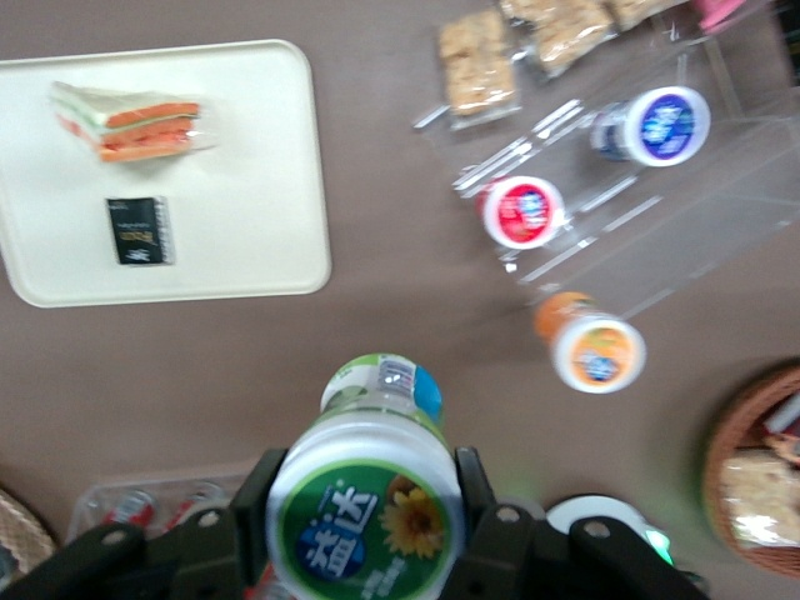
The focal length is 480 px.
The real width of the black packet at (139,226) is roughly 66 mm.
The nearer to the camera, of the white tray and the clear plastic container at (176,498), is the white tray.
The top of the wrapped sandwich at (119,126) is 95 mm above the table.
